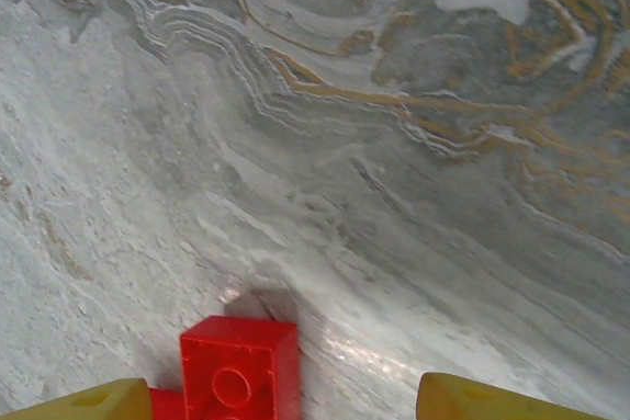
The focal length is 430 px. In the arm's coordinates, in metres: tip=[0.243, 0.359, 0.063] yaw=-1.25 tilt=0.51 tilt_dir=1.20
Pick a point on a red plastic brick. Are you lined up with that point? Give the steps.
Red plastic brick: at (240, 361)
Going straight down, the gripper lands at: (340, 331)
Gap right in the picture: about -0.025 m
Gap up in the picture: about -0.005 m
Picture right, in the arm's axes = (cos(yaw), sin(yaw)) = (cos(-1.25), sin(-1.25)) = (0.315, -0.949)
Picture up, in the arm's axes = (-sin(yaw), cos(yaw)) = (0.949, 0.315)
Move = gap right * picture right + gap up * picture up = -0.025 * (0.315, -0.949) + (-0.005) * (0.949, 0.315) = (-0.013, 0.022) m
New position = tip + move = (0.243, 0.359) + (-0.013, 0.022) = (0.230, 0.381) m
Distance to move = sqrt((-0.013)^2 + 0.022^2) = 0.026 m
Lined up (within 0.02 m)? 0.026 >= 0.02, so no
